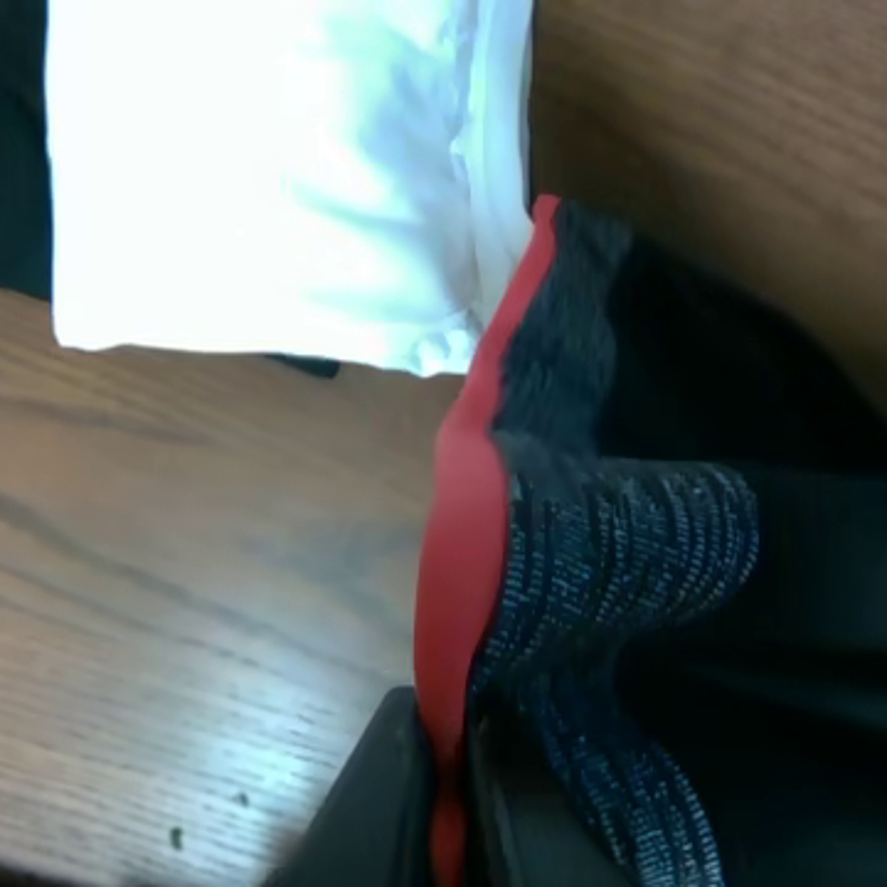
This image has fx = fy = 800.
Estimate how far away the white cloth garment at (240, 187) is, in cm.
30.7
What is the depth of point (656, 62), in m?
0.38
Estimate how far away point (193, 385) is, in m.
0.36
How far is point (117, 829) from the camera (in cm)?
34.6
